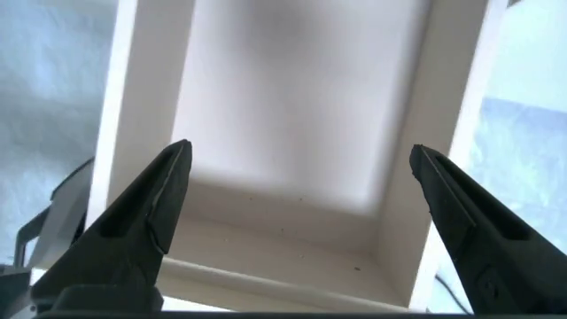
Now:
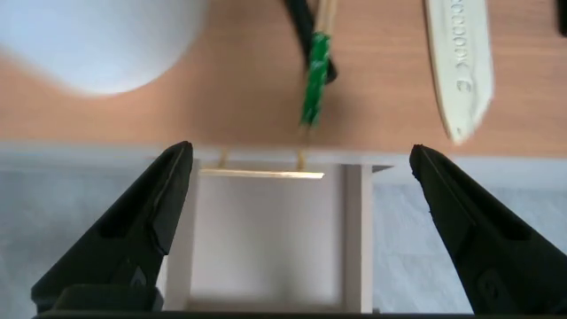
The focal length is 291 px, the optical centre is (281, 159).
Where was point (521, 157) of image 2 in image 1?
out of view
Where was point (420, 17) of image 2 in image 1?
out of view
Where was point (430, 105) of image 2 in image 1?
out of view
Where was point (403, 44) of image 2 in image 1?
out of view
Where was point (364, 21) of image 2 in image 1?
out of view
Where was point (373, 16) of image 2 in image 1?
out of view
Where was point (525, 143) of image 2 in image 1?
out of view
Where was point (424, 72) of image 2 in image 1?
out of view
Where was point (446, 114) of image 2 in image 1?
out of view
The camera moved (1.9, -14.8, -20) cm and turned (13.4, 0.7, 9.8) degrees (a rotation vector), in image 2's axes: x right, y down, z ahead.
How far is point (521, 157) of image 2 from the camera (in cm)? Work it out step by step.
Match in image 1: out of view, so can't triangulate
Estimated depth: about 23.5 cm
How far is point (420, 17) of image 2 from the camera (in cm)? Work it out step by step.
Match in image 1: out of view, so can't triangulate
Estimated depth: about 24.1 cm
